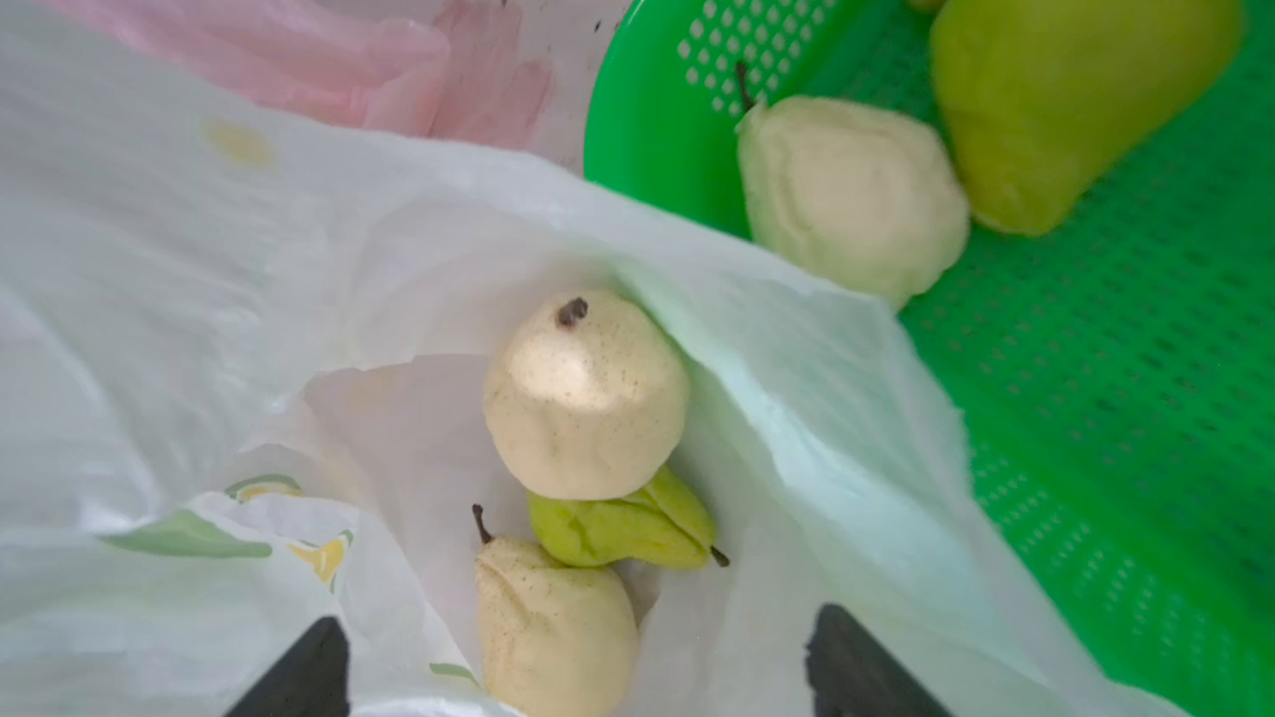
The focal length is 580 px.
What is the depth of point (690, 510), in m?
0.249
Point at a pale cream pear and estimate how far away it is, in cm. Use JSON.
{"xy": [586, 390], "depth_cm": 19.1}
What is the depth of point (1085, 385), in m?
0.210
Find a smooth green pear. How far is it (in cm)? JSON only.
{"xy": [1077, 69], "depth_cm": 16.3}
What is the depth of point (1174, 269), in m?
0.198
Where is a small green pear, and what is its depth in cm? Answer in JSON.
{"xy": [621, 530], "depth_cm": 24.6}
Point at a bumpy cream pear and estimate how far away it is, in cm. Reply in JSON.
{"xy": [853, 195], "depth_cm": 18.7}
